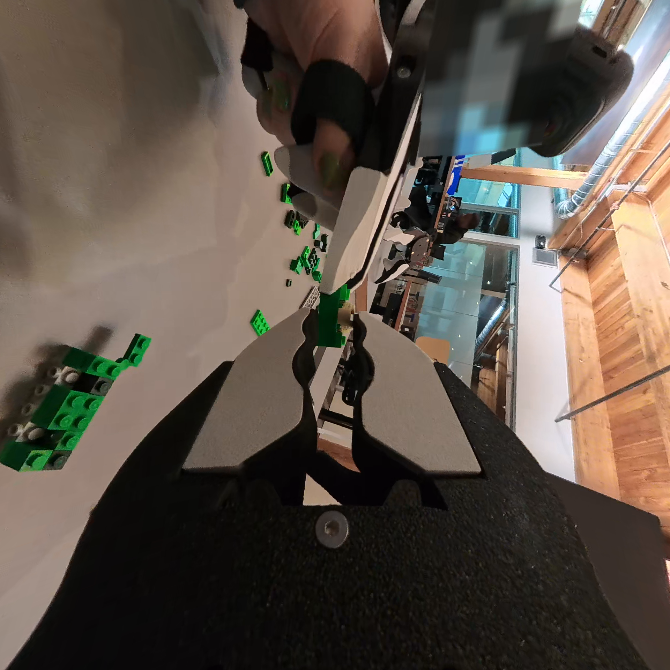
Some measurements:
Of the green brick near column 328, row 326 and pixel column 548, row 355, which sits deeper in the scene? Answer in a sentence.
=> Between the green brick near column 328, row 326 and pixel column 548, row 355, the object deeper in the scene is pixel column 548, row 355.
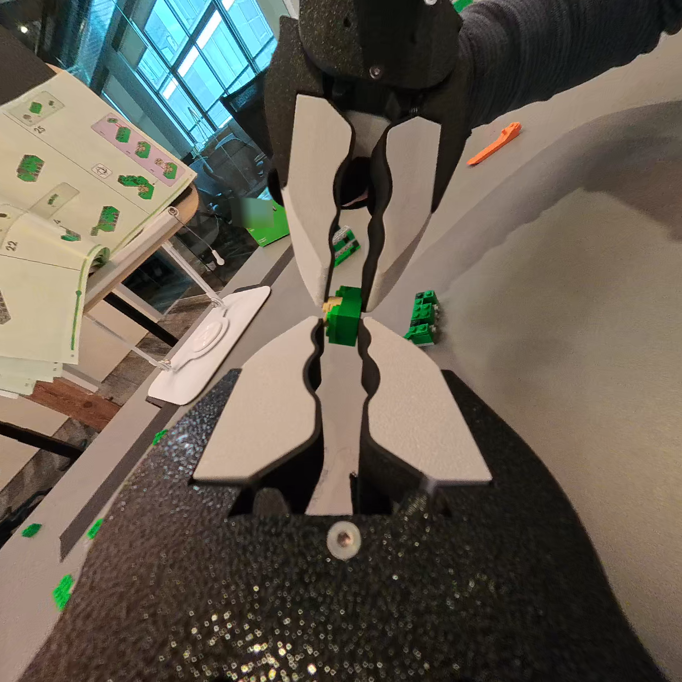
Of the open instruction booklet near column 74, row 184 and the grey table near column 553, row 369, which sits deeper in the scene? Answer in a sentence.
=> Between the open instruction booklet near column 74, row 184 and the grey table near column 553, row 369, the object deeper in the scene is the open instruction booklet.
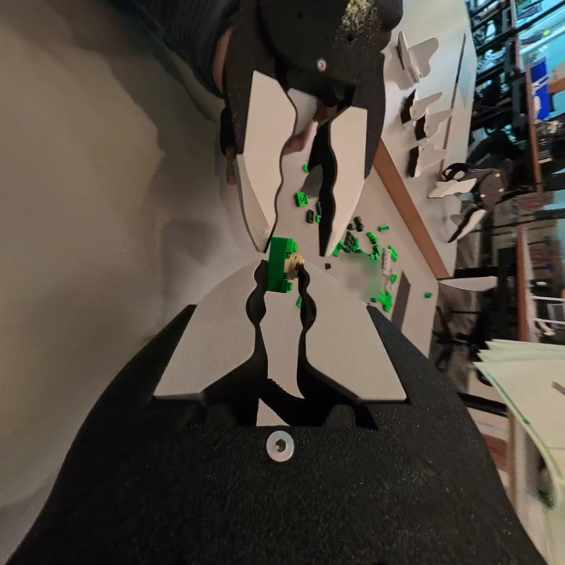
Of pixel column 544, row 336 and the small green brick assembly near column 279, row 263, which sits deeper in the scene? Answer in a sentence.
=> Between pixel column 544, row 336 and the small green brick assembly near column 279, row 263, the object deeper in the scene is pixel column 544, row 336.
